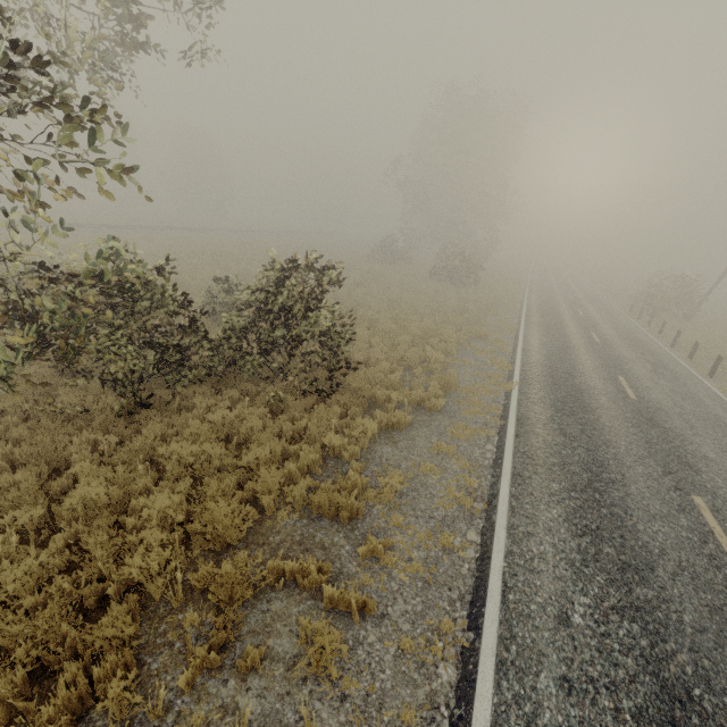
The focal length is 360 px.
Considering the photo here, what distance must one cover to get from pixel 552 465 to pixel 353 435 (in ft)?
14.5

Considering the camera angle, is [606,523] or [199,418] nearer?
[606,523]

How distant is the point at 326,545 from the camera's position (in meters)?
5.57

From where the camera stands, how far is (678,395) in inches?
504

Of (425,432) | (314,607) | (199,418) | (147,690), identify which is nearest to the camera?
(147,690)

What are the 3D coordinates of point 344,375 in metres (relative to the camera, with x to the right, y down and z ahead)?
(-0.48, 0.31, 9.38)

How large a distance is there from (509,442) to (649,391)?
25.5ft

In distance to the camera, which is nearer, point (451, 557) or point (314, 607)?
point (314, 607)

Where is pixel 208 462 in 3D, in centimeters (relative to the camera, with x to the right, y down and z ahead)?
(-290, 186, 679)

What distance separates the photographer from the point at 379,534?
19.3 feet

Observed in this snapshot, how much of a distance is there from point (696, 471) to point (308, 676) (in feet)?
30.6

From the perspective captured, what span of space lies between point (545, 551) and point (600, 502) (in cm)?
205

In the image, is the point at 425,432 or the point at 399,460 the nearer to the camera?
the point at 399,460

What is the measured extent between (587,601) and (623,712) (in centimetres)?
128

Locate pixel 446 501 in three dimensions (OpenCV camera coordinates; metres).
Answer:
(1.56, 2.58, 6.79)

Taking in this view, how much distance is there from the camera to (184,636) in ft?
13.8

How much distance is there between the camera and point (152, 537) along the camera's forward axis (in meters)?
5.12

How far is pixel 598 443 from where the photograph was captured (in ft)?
29.4

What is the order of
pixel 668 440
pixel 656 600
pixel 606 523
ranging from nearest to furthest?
pixel 656 600 < pixel 606 523 < pixel 668 440

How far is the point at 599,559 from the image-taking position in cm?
569

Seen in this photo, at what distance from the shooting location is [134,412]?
7.53 m
